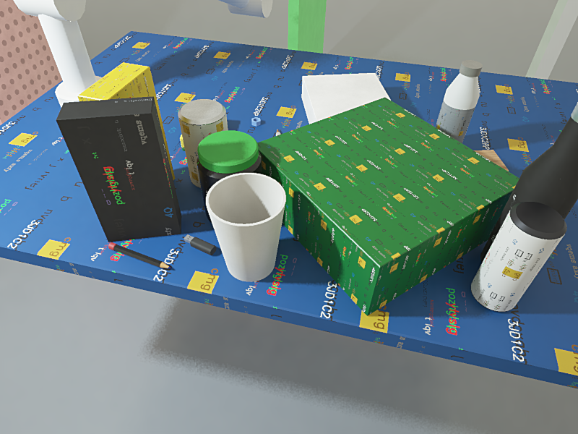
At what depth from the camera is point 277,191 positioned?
0.48 m

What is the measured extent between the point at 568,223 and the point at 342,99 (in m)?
0.41

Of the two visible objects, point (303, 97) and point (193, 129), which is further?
point (303, 97)

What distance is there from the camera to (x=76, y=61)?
748 mm

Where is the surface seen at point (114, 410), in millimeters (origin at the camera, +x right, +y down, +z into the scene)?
(-429, 476, 1025)

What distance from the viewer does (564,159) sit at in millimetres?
415

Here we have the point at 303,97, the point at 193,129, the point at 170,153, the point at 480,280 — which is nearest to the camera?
the point at 480,280

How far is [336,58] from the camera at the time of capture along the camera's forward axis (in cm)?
98.9

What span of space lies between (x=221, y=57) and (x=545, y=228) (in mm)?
810

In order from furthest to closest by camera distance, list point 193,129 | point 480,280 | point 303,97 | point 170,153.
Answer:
1. point 303,97
2. point 170,153
3. point 193,129
4. point 480,280

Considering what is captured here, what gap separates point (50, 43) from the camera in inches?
28.51

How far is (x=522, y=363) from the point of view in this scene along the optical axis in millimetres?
450

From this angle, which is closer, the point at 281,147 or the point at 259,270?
the point at 259,270

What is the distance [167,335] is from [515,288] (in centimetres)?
96.3

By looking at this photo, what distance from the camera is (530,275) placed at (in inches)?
17.35

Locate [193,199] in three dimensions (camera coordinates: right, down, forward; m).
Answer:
(-0.144, -0.027, 0.628)

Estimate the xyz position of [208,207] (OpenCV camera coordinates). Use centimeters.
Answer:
(-8.7, -1.0, 45.0)

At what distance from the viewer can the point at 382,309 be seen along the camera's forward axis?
1.617ft

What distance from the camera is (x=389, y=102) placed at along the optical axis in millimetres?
661

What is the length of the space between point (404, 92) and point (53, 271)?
1.18 m

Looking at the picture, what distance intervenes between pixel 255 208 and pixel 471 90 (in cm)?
38.3

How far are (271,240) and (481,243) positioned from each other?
299 mm
